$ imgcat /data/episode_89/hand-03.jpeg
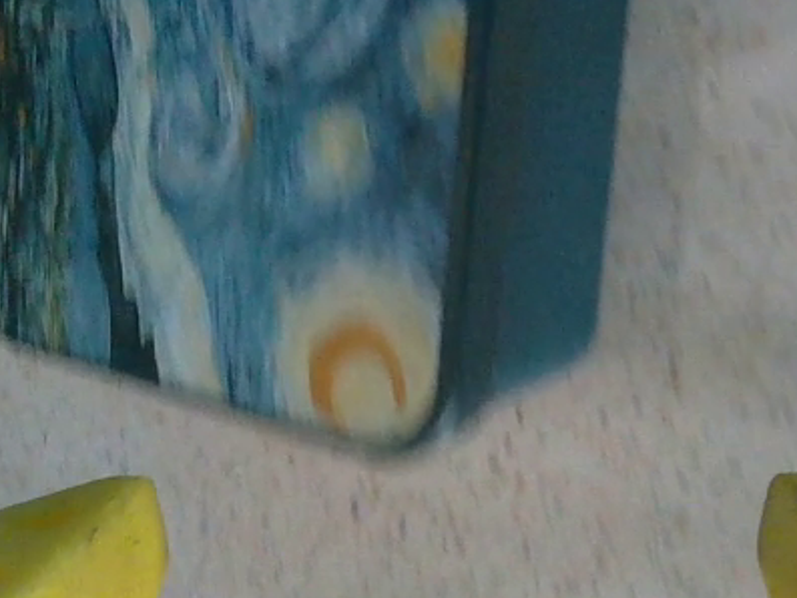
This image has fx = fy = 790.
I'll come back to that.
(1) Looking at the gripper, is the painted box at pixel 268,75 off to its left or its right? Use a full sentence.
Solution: Aligning the TCP with the painted box at pixel 268,75 requires a shift to the left.
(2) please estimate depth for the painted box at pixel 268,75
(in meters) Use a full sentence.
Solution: The camera sees the painted box at pixel 268,75 at a depth of 0.139 metres.
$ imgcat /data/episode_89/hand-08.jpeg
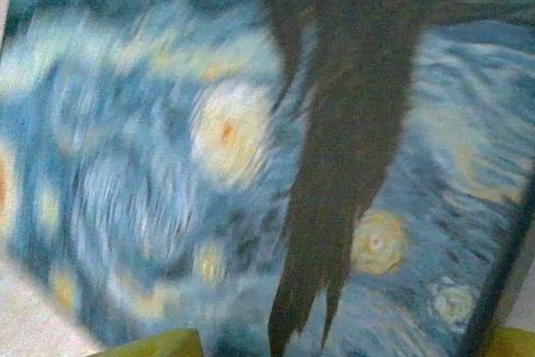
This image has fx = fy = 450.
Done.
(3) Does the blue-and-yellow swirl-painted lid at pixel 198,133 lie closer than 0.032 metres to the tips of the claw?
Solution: Nope
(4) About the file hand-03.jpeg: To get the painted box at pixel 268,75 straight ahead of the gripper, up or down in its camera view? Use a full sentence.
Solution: Pointing the TCP at the painted box at pixel 268,75 means moving it in the image up.
